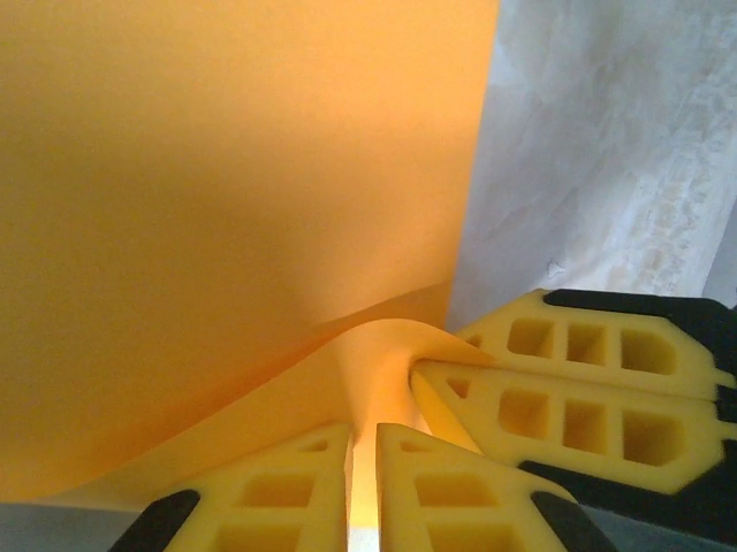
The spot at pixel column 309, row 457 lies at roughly 0.075 metres from the camera.
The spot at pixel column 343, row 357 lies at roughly 0.096 metres from the camera.
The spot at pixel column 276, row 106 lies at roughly 0.070 metres from the camera.
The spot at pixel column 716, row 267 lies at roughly 0.534 metres from the camera.
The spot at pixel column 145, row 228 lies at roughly 0.062 metres from the camera.
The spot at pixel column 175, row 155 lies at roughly 0.062 metres from the camera.
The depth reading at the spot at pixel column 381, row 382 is 0.110 metres.
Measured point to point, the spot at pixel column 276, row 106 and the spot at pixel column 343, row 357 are 0.051 metres apart.
